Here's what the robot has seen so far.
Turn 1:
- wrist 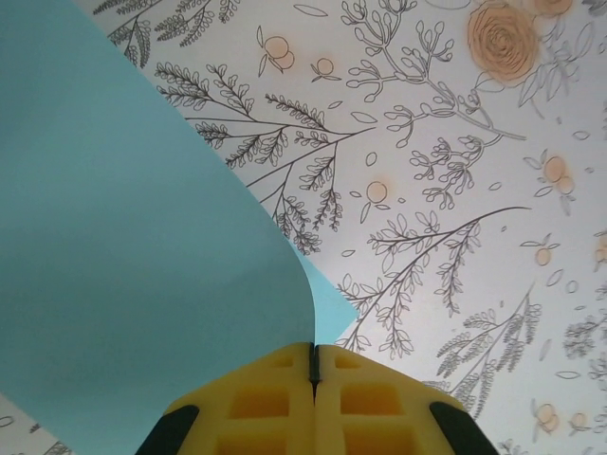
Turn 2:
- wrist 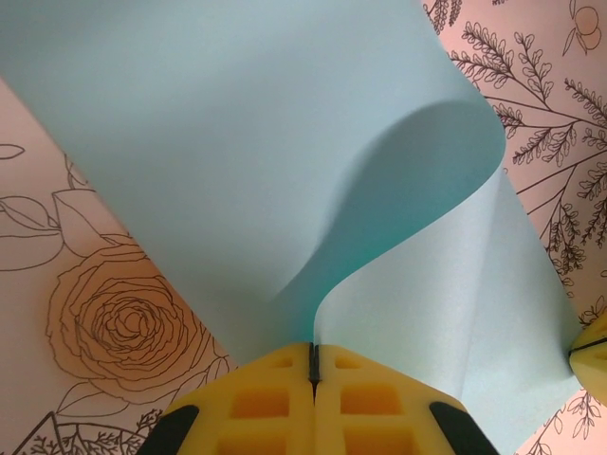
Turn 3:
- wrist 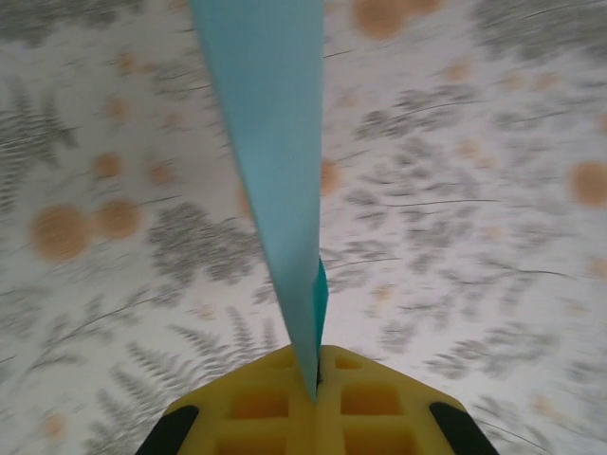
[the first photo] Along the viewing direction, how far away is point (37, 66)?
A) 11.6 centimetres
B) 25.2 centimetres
A

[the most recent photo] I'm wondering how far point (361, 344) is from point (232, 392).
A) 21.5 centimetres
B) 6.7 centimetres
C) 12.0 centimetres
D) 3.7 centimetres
A

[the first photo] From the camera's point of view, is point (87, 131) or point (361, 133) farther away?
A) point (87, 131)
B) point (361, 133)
B

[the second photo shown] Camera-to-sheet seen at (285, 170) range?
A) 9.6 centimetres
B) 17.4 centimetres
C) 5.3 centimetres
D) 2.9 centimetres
A

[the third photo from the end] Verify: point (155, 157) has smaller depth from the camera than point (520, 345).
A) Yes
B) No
A

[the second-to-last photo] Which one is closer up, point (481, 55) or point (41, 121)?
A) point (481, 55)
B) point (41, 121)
B

